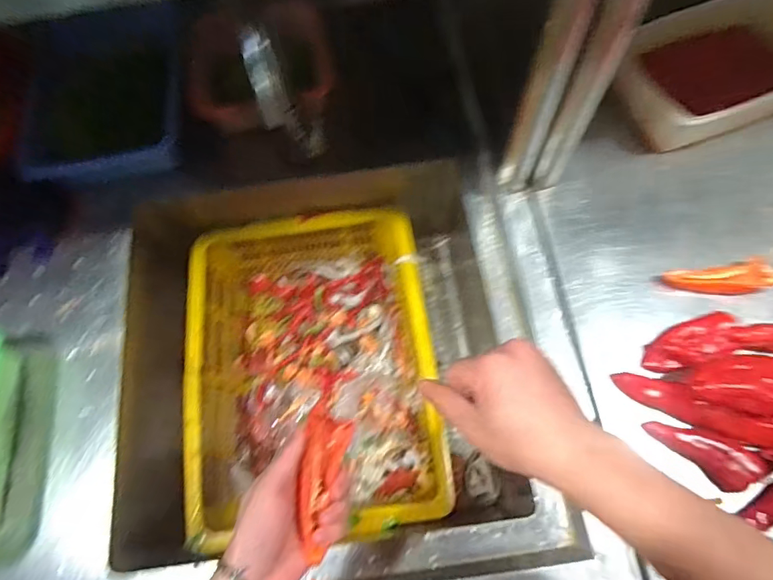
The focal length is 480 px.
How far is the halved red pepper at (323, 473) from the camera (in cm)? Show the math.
Opposite edges: (341, 421), (309, 565)
True size ≈ 12.4 cm
Size in pixels = √((341 - 309)² + (565 - 421)²) = 148 px
Depth = focal length × true size / size in pixels = 480 × 12.4 / 148 = 40.2 cm
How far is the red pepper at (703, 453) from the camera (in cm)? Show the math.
Opposite edges: (642, 424), (772, 473)
True size ≈ 15.4 cm
Size in pixels = √((772 - 642)² + (473 - 424)²) = 139 px
Depth = focal length × true size / size in pixels = 480 × 15.4 / 139 = 53.2 cm
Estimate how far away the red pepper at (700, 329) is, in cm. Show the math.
Opposite edges: (641, 360), (737, 324)
True size ≈ 12.3 cm
Size in pixels = √((737 - 641)² + (360 - 324)²) = 103 px
Depth = focal length × true size / size in pixels = 480 × 12.3 / 103 = 57.3 cm
